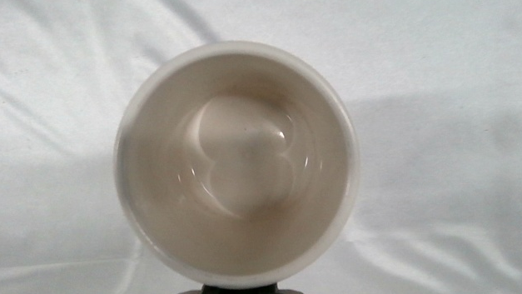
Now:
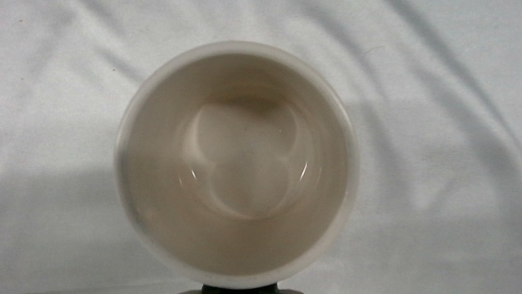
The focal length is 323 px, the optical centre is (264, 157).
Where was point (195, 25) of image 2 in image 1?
[56, 65]
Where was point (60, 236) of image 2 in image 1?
out of view
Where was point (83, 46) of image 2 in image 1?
out of view
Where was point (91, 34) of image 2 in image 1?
out of view
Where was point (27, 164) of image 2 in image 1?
out of view
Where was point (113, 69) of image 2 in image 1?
out of view
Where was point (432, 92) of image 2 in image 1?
hidden
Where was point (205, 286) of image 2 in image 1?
on the gripper
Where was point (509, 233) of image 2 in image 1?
hidden
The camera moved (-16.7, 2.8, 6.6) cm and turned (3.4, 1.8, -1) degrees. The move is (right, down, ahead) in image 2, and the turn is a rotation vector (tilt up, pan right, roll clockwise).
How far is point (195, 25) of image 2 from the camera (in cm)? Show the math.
In image 1: (56, 65)
Lens distortion: small
Corrected for the turn = (56, 65) rotated by (-3.4, -1.8, 1) degrees = (46, 80)
Disparity in x = 46 - 195 = -149 px
Pixels from centre = 46 - 264 = -218 px
Depth = (focal length * move right - pixels from centre * move ahead) / disparity = (323 * (-16.7) - (-218) * 6.6) / (-149) = (-5394.1 - (-1438.8)) / (-149) = -3955.3 / (-149) = 26.5 cm
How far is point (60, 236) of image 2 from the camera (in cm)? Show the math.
In image 1: out of view, so can't triangulate
Estimated depth: about 27.6 cm
